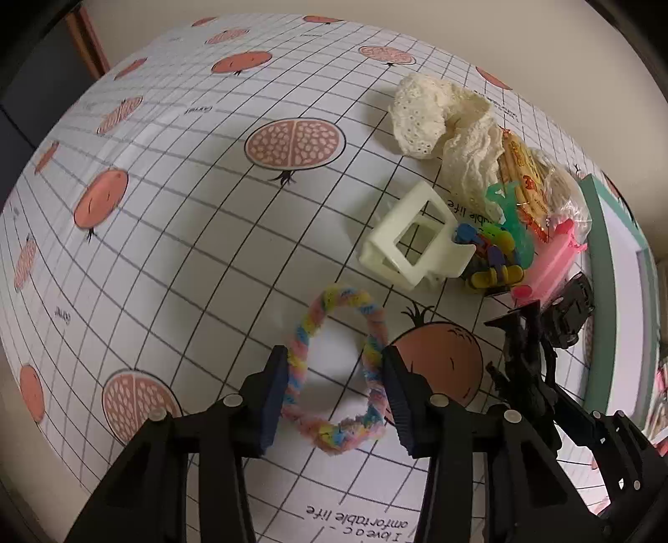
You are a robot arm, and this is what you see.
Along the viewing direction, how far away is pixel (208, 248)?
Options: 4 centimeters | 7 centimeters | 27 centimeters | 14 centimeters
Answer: 14 centimeters
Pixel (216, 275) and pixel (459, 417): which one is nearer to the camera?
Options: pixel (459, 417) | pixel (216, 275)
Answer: pixel (459, 417)
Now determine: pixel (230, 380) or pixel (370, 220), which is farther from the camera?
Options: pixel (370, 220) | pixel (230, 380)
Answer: pixel (370, 220)
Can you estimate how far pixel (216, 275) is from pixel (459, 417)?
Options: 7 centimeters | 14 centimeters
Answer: 14 centimeters
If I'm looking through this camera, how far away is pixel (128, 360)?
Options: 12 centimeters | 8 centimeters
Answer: 12 centimeters
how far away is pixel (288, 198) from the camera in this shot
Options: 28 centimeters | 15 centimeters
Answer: 15 centimeters
